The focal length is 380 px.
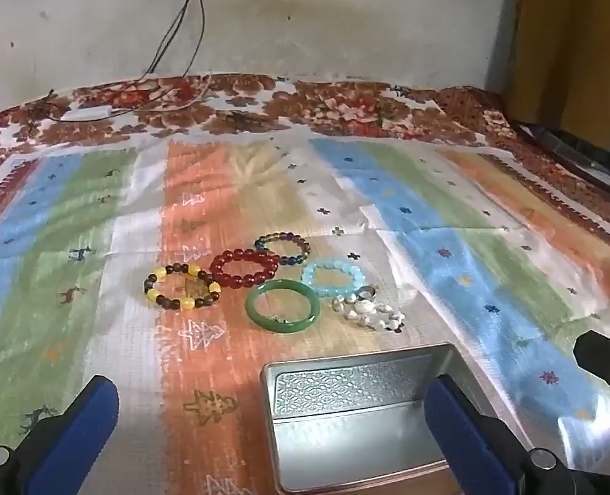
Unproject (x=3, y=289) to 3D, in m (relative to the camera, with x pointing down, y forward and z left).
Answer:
(0.043, 0.336, 0.352)

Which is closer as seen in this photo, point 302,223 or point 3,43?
point 302,223

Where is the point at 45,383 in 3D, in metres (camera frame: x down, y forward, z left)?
(0.113, 0.248, 0.219)

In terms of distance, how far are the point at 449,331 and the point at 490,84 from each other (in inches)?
54.93

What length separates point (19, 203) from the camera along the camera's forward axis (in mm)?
507

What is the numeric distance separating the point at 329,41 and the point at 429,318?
3.434ft

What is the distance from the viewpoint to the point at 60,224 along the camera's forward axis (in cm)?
46.2

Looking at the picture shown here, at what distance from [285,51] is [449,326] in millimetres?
1028

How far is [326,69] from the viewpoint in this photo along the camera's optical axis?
3.817 ft

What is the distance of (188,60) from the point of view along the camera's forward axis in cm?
101.8

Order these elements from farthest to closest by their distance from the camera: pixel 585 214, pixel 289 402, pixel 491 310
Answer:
pixel 585 214, pixel 491 310, pixel 289 402

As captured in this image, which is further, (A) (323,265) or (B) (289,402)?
(A) (323,265)

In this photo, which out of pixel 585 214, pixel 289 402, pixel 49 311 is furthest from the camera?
pixel 585 214

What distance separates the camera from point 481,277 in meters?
0.473

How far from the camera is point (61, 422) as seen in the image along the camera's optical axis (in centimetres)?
7.1

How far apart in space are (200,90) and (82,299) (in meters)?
0.848

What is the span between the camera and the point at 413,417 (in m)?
0.272

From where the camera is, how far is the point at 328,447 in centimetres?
24.7

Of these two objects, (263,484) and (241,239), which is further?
(241,239)

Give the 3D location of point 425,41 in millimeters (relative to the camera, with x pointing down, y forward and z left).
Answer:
(-757, 1180, -452)

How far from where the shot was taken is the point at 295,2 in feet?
3.288

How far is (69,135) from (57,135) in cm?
3.9

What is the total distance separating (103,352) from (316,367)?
0.641 ft
